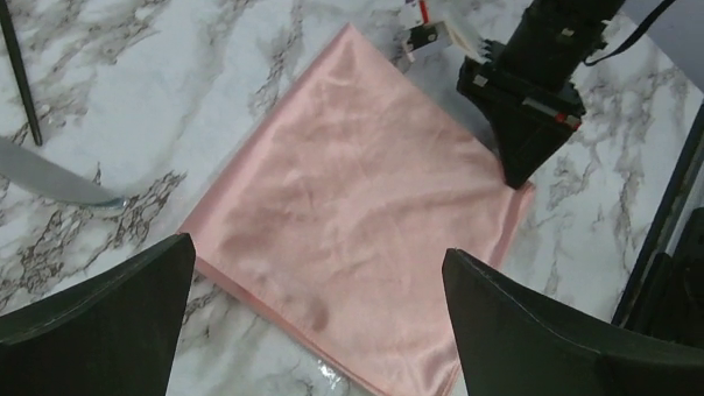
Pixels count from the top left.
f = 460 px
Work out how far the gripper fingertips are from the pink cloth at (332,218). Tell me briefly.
The pink cloth at (332,218) is located 21.6 cm from the end effector's fingertips.
